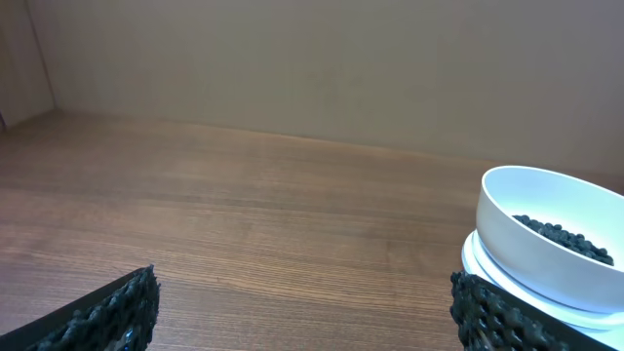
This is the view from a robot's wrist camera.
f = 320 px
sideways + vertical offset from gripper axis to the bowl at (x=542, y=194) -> right: 0.263 meters and down: 0.105 meters
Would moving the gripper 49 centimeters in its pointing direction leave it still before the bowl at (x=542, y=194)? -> no
